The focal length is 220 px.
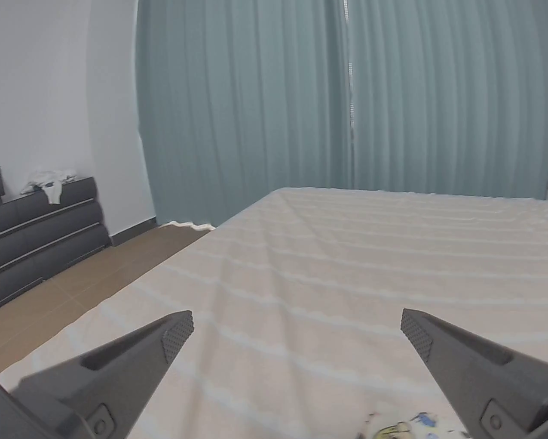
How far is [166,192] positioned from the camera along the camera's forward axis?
1.79 m

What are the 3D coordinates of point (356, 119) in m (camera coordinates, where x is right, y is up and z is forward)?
(0.429, 0.524, 1.052)

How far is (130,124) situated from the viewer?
156.0 cm

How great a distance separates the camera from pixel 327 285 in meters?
0.36

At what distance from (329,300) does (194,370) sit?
206 mm

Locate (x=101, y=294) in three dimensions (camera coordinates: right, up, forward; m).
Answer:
(-0.946, -0.418, 1.032)

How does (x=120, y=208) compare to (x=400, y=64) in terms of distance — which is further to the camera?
(x=120, y=208)

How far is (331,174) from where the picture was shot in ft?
3.94

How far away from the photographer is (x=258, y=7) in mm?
994

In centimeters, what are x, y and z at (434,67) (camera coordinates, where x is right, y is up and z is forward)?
(80.2, 76.5, 80.1)

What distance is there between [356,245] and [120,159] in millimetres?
1848

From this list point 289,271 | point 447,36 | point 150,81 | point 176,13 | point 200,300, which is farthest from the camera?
point 150,81

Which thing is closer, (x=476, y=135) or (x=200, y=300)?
(x=200, y=300)

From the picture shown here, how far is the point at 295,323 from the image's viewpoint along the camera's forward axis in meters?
0.29

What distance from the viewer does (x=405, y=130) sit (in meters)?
0.98

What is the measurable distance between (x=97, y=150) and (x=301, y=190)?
5.019 ft

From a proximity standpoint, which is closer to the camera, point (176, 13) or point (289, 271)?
point (289, 271)

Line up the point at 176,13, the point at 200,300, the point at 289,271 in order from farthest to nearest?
the point at 176,13 → the point at 289,271 → the point at 200,300

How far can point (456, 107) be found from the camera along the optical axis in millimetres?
833

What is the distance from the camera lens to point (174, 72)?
1.36m

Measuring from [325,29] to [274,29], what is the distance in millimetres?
306

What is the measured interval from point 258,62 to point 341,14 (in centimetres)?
54.7

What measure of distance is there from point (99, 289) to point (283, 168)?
4.249 feet
